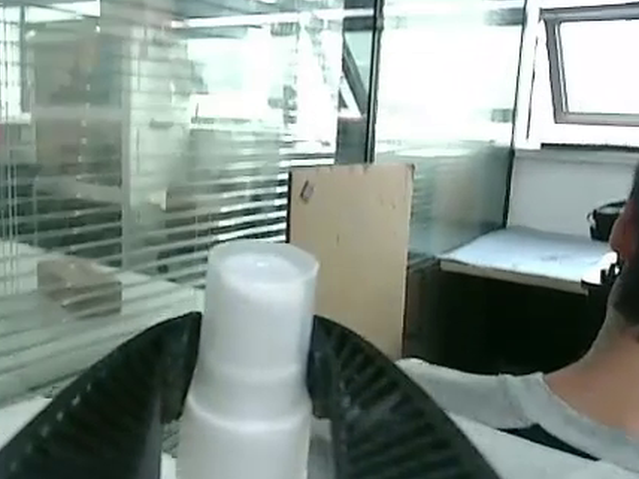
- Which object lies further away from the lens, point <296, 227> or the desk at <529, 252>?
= desk at <529, 252>
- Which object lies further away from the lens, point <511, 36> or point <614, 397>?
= point <511, 36>
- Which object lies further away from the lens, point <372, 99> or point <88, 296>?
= point <372, 99>
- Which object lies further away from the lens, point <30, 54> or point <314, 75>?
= point <314, 75>
